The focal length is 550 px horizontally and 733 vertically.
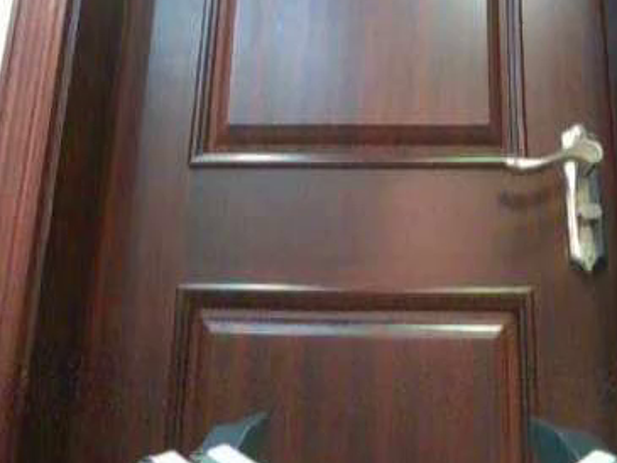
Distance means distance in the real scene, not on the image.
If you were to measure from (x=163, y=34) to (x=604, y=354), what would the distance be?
67.7 centimetres

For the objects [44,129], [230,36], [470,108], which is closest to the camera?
[44,129]

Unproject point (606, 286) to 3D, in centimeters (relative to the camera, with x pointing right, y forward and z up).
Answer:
(37.2, 64.2, -5.1)

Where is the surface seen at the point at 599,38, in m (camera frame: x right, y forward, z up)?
(0.404, 0.721, 0.203)

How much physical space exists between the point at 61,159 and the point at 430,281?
0.455 metres

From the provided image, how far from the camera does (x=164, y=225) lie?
0.744m

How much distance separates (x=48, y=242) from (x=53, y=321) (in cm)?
6.9

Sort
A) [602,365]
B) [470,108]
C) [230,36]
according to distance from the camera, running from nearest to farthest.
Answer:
[602,365]
[470,108]
[230,36]

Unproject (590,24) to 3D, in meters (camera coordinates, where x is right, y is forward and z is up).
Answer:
(0.396, 0.728, 0.218)

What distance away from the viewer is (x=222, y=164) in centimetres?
75.3

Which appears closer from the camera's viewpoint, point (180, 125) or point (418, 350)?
point (418, 350)

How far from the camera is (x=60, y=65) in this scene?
0.693 metres

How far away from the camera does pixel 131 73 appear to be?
0.800 meters

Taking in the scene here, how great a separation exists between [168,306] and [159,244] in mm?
65

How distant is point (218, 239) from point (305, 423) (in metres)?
0.211

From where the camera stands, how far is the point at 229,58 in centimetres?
79.2

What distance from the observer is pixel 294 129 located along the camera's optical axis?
75.1 cm

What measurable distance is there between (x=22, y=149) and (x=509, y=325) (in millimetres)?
595

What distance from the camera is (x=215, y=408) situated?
68.3 cm

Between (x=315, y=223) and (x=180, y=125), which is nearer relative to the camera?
(x=315, y=223)

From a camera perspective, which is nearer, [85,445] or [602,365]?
[602,365]

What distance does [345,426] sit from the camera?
658 millimetres

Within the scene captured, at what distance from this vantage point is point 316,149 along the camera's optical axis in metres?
0.739
